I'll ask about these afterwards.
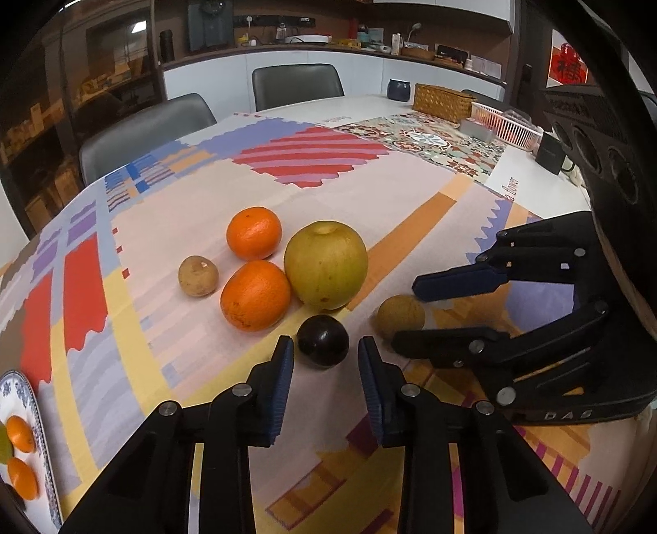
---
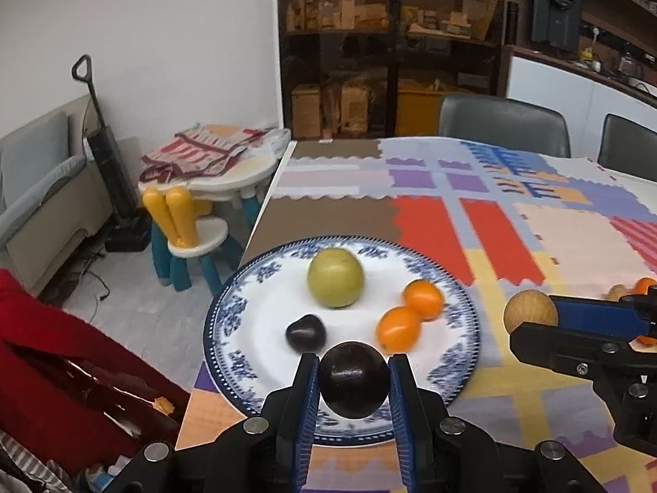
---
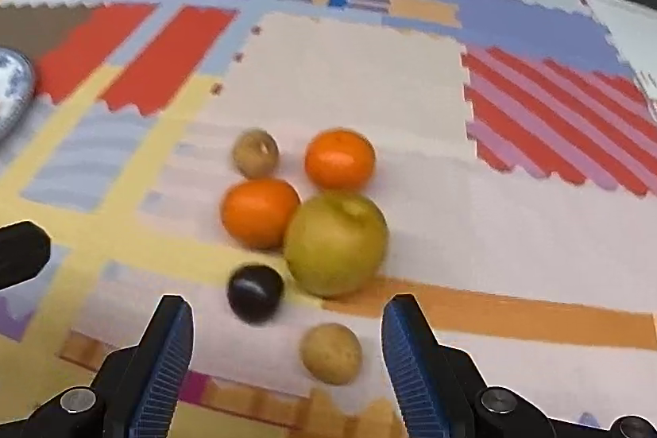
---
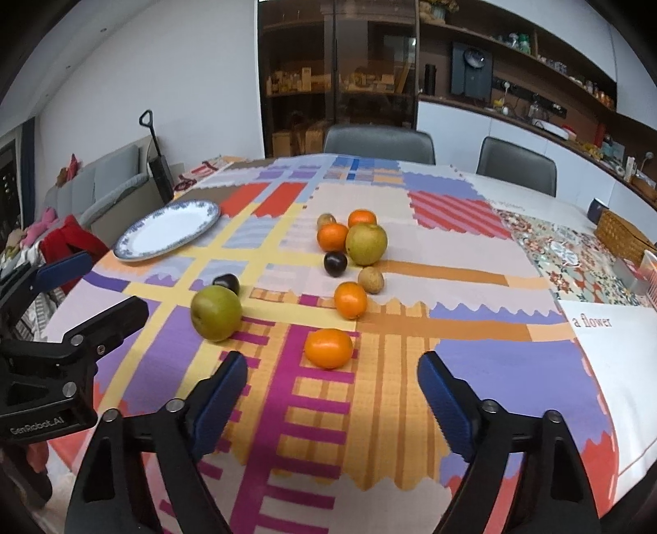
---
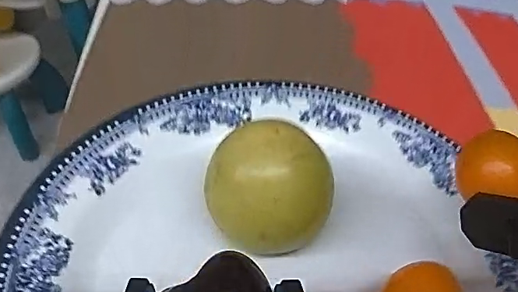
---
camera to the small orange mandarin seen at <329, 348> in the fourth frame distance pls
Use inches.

7.2 inches

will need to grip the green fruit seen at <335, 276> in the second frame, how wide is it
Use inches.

1.8 inches

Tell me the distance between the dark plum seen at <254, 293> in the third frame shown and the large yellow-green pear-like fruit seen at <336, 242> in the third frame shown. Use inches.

1.7 inches

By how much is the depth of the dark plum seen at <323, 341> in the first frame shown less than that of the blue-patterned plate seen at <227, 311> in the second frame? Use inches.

5.6 inches

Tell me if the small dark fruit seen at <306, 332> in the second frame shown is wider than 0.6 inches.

Yes

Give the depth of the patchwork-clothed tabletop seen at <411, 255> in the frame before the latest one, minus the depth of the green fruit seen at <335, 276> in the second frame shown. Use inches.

2.1 inches

